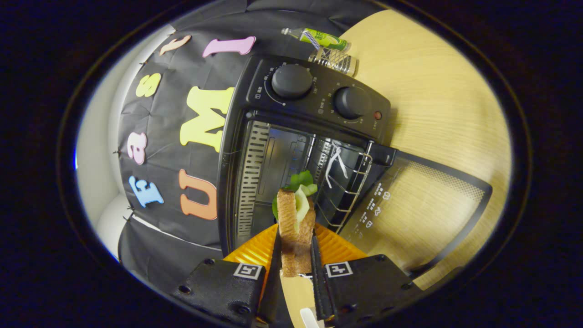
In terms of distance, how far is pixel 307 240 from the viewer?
0.350 feet

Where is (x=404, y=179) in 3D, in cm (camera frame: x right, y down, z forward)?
(13.0, 1.3, 14.2)

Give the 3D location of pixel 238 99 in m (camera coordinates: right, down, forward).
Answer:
(-0.043, -0.061, 0.095)

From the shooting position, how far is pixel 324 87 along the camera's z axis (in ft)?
0.322

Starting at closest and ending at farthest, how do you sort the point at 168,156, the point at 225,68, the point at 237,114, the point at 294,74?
the point at 294,74 → the point at 237,114 → the point at 225,68 → the point at 168,156

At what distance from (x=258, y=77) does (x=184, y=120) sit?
81.2 centimetres

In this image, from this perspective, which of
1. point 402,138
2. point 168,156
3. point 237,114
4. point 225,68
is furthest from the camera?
point 168,156

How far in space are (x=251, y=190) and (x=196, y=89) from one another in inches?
30.78

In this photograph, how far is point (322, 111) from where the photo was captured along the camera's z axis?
108mm

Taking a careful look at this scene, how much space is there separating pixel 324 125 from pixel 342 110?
0.021 metres

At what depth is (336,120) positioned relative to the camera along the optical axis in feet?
0.375

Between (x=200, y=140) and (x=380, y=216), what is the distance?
2.616 feet

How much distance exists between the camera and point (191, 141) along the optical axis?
2.106 feet

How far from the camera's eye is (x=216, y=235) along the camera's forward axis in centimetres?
76.0

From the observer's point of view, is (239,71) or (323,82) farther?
(239,71)

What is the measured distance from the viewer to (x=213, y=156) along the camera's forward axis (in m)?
0.657

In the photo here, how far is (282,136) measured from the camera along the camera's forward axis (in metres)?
0.325

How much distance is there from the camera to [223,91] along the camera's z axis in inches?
21.98

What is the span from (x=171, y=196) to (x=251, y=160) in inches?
37.51

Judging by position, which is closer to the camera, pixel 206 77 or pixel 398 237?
pixel 398 237

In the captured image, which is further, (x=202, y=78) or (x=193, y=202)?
(x=193, y=202)

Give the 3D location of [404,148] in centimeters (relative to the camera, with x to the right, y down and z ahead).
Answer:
(13.2, -3.0, 14.3)

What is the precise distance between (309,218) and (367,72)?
31.0cm
